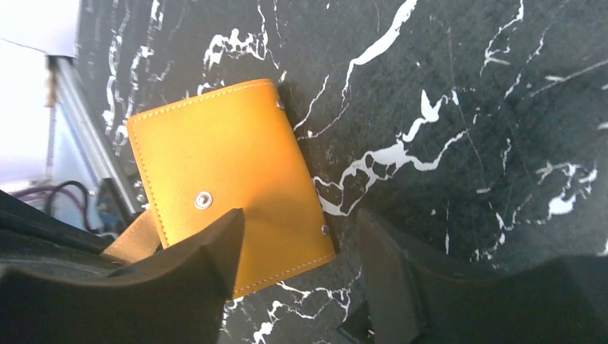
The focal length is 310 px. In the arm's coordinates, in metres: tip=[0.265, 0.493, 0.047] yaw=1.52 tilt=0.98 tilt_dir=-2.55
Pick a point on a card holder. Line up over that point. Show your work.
Card holder: at (222, 172)
Going straight down, the gripper lands at: (332, 205)
Offset right in the image: about -0.035 m
Offset up in the image: about 0.020 m
Image right, in the arm's axes = (cos(yaw), sin(yaw)) = (cos(1.52), sin(1.52)) = (0.051, 0.999)
Image up, in the arm's axes = (-sin(yaw), cos(yaw)) = (-0.999, 0.051)
Move = offset right * image right + offset up * image up = -0.035 * (0.051, 0.999) + 0.020 * (-0.999, 0.051) = (-0.022, -0.034) m
Goal = tip + move = (0.265, 0.493) + (-0.022, -0.034) = (0.243, 0.459) m
Length of the move = sqrt((-0.022)^2 + (-0.034)^2) = 0.040 m
Already lined up (within 0.02 m)? 0.040 >= 0.02, so no
